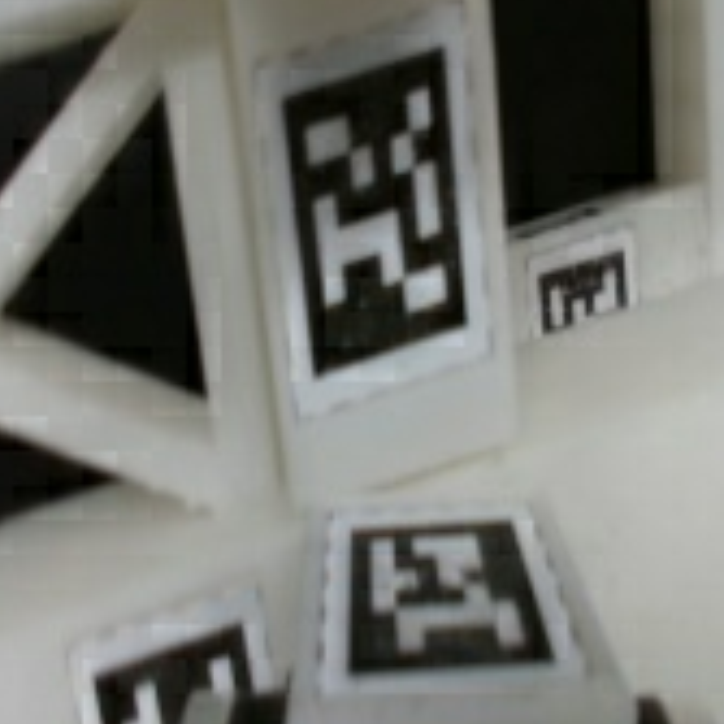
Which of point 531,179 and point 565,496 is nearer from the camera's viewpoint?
point 565,496

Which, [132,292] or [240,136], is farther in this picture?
[132,292]

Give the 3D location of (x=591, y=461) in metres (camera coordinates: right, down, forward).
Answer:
(0.031, 0.008, 0.090)

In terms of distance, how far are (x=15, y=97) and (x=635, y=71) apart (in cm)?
16.1

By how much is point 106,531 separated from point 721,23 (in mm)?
143

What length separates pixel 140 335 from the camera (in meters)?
0.19

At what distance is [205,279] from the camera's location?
0.316 feet

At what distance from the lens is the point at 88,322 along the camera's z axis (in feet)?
0.61

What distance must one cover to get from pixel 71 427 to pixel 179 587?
0.070 feet

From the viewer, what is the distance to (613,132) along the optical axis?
18.2 centimetres

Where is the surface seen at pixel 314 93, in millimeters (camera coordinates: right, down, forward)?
(-6, -19, 85)

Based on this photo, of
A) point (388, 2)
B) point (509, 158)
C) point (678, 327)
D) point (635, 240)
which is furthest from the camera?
point (509, 158)

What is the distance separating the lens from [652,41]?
0.593 feet

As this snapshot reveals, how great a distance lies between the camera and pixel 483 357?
0.09 metres

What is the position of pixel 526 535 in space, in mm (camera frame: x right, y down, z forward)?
(18, 11, 76)

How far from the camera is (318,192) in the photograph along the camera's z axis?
0.284 feet

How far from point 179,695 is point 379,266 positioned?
4.3 cm

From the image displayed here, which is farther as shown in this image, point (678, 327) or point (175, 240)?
point (175, 240)

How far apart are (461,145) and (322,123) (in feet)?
0.06

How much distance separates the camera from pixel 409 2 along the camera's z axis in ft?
0.27

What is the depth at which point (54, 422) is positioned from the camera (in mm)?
100

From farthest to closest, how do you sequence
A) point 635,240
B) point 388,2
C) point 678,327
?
1. point 635,240
2. point 678,327
3. point 388,2

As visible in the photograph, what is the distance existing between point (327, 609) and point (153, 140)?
5.19 inches
